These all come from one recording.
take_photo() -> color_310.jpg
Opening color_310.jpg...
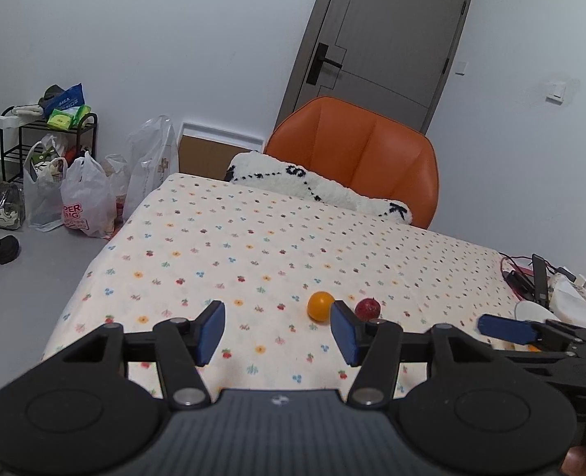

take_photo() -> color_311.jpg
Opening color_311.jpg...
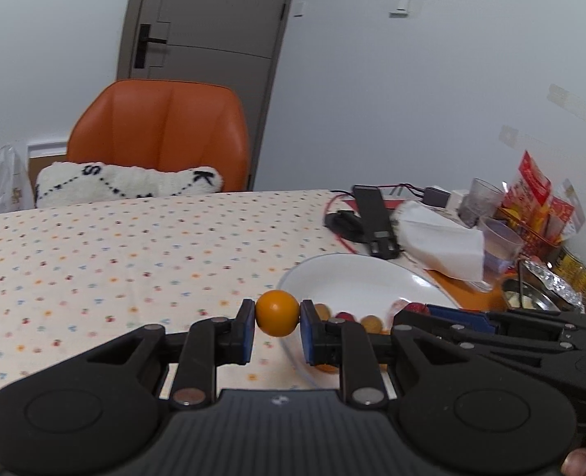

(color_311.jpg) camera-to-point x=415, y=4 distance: 791 millimetres
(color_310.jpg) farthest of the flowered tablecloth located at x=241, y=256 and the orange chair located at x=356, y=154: The orange chair
